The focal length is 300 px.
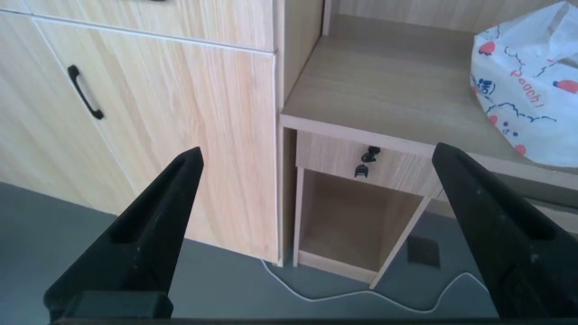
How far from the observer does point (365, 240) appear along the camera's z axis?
98.3 cm

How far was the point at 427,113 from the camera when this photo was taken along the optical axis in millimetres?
528

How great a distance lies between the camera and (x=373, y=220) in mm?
1026

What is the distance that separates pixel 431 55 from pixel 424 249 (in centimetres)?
72.2

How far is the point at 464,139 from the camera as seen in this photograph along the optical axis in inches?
19.23

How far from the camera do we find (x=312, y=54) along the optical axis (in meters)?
0.65

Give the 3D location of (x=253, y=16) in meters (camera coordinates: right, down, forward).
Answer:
(-0.048, -0.214, 0.409)

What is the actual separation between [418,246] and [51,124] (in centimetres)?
120.4

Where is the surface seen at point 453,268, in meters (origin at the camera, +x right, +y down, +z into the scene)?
(0.584, 0.341, 1.049)

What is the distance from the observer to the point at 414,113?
52.8 centimetres

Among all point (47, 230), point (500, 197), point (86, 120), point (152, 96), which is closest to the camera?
point (500, 197)

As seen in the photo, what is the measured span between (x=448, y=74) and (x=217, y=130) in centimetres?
48.7

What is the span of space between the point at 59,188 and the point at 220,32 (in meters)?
0.98

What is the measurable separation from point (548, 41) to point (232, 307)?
41.31 inches

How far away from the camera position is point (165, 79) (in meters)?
0.53

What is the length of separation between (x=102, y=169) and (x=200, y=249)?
434 millimetres

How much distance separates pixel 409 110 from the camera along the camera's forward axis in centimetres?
53.3

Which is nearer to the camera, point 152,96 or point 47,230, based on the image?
point 152,96

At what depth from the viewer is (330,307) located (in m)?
0.98

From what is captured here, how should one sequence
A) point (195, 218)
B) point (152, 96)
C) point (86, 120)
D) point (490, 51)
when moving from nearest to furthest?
point (490, 51) < point (152, 96) < point (86, 120) < point (195, 218)

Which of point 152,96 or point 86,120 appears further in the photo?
point 86,120

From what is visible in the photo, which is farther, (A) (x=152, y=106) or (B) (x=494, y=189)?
(A) (x=152, y=106)

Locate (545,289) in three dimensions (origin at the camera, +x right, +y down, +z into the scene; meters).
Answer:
(0.061, 0.027, 0.070)
